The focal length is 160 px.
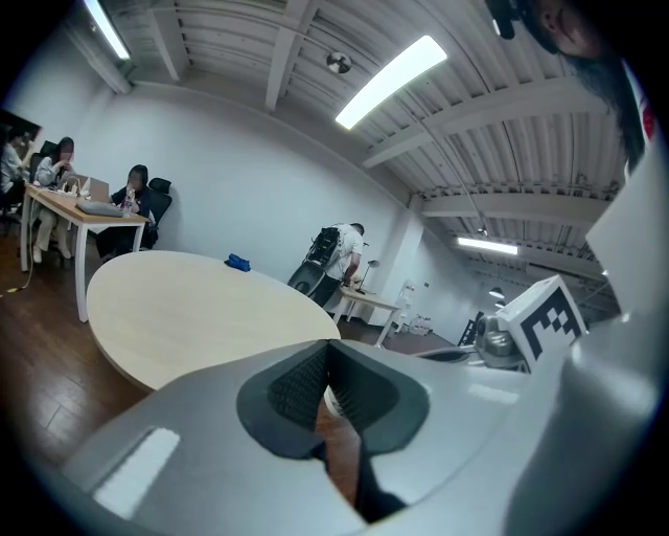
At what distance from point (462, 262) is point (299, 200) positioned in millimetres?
4997

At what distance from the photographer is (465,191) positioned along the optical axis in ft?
4.79

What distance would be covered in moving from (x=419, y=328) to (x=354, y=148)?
4.06m

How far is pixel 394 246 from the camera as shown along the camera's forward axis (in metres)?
2.68

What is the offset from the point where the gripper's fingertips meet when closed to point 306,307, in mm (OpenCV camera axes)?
(-126, 150, 651)

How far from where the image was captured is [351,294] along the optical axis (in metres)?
1.62

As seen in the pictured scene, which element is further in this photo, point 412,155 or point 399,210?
point 399,210

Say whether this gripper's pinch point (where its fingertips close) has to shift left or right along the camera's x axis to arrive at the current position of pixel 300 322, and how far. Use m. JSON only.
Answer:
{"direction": "left", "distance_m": 0.120}

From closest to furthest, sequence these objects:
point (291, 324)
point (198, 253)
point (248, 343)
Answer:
point (248, 343) < point (291, 324) < point (198, 253)

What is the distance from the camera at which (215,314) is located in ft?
1.23

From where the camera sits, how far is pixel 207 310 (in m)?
0.37

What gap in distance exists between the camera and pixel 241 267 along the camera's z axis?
2.829 ft

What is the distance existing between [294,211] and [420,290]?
3256 millimetres

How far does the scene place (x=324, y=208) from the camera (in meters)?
2.14

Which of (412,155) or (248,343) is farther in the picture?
(412,155)

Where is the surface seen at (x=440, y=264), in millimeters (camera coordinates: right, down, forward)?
(2795, -43, 3553)

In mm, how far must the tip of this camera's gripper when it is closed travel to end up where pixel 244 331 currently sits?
370

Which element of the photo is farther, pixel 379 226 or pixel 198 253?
pixel 379 226

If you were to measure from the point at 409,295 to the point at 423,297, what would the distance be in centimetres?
91.4

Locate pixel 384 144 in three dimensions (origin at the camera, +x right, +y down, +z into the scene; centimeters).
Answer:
(68.9, -156.1, 168.9)

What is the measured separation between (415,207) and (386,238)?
2.586 feet

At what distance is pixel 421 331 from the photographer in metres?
3.55

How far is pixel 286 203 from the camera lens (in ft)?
6.33

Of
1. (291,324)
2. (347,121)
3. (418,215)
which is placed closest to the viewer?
(291,324)

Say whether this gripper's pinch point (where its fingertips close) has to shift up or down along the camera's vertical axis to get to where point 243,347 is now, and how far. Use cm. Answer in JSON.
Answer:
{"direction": "down", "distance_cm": 13.3}

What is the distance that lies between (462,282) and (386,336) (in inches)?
147.75

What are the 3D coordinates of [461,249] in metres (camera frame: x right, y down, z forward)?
(3.845, -0.482, 3.864)
